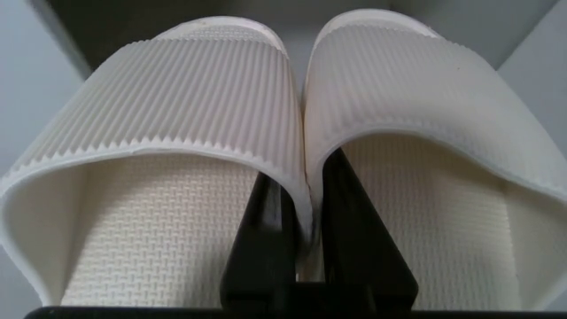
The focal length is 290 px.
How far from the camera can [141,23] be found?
311 millimetres

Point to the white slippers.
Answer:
[177,115]
